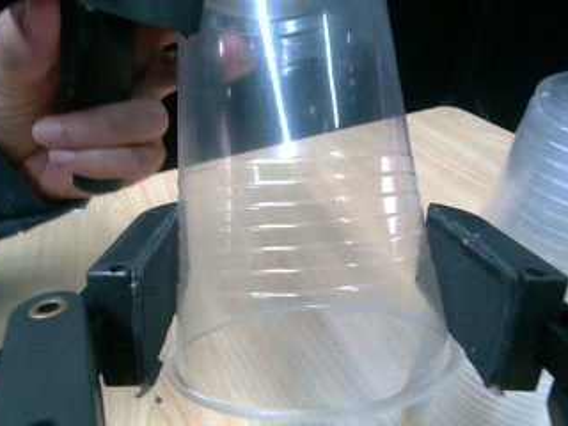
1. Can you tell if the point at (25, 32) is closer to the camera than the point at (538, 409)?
Yes
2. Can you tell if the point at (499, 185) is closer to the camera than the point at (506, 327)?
No
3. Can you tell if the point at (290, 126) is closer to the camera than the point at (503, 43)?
Yes
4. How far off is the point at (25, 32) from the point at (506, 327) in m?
Roughly 0.169 m
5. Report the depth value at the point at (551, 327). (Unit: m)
Roughly 0.070 m
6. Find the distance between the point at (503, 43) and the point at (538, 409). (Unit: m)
Roughly 1.369 m
